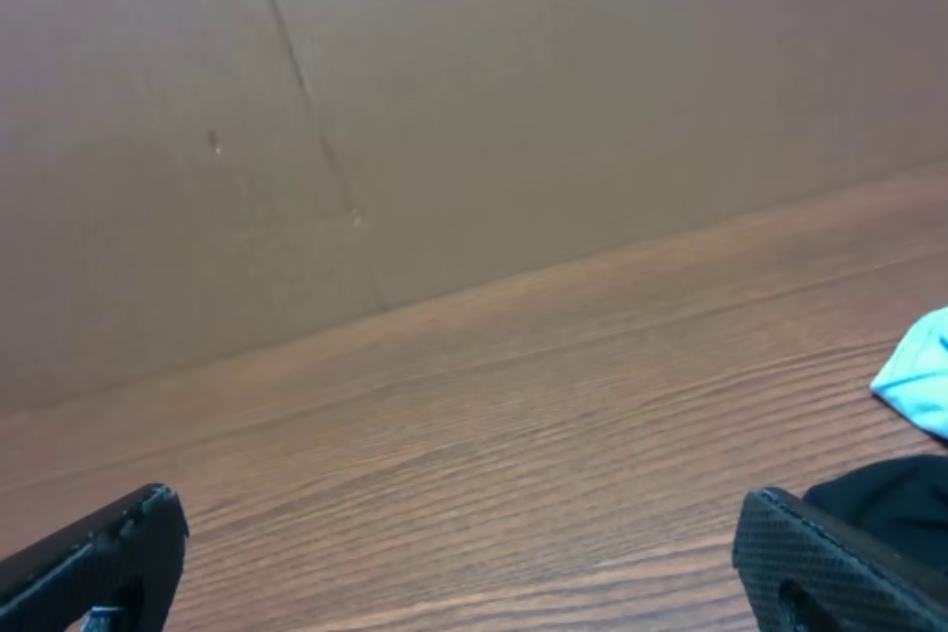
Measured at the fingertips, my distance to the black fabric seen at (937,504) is 27 cm.
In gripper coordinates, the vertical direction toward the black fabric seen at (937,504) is down.
